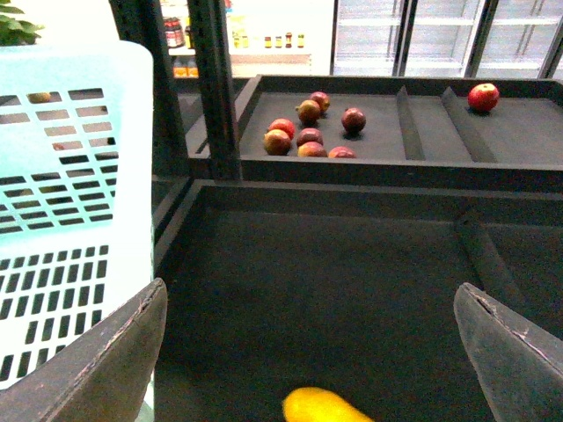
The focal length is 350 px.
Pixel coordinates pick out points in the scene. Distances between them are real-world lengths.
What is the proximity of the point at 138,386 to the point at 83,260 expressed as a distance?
0.328m

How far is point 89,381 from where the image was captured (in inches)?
2.61

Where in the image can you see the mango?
(322, 406)

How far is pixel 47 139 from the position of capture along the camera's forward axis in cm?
30.4

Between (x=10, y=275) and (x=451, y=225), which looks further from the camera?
(x=451, y=225)

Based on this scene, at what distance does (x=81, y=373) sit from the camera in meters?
0.065

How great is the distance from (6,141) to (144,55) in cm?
14.5

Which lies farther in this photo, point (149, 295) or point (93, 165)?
point (93, 165)

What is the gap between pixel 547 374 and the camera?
6.8 centimetres

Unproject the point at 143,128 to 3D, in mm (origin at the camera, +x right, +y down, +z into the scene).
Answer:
(-87, -55, 221)

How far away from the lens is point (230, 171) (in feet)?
2.500

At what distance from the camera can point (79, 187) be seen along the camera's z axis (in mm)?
354

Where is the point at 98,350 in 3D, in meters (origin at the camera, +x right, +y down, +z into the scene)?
(-0.037, 0.028, 0.071)

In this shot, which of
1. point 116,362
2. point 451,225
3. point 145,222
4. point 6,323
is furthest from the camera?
point 451,225

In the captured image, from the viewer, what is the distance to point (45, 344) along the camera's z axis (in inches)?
11.97

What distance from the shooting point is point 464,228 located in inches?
28.75

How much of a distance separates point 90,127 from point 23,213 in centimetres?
13.5

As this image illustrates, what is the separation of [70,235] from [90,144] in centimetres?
12.1
